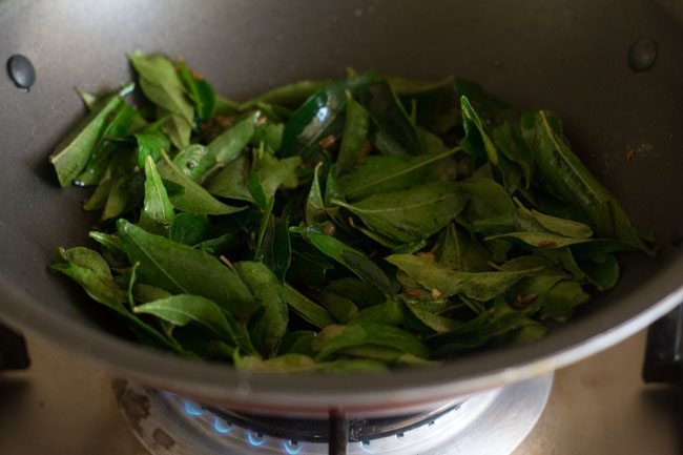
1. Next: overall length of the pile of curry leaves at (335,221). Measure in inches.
It comes to about 7 in.
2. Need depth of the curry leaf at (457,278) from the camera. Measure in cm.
Approximately 34 cm.
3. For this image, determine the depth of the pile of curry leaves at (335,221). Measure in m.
0.36 m from the camera.
